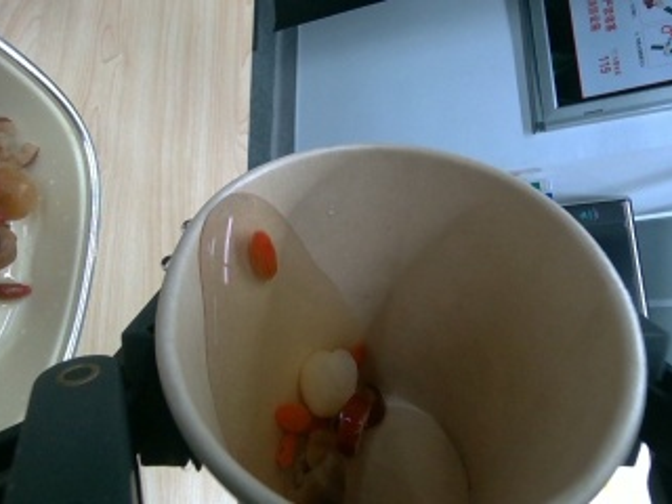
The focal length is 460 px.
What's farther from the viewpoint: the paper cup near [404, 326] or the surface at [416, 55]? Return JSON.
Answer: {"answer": "surface at [416, 55]"}
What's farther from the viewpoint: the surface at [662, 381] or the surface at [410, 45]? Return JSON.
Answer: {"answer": "surface at [410, 45]"}
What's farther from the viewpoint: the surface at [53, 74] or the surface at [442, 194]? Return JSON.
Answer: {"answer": "surface at [53, 74]"}
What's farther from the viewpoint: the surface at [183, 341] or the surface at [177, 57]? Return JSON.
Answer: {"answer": "surface at [177, 57]"}
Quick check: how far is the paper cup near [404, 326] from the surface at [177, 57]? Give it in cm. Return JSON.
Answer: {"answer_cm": 38}
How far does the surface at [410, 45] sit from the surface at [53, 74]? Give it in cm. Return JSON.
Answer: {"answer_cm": 151}
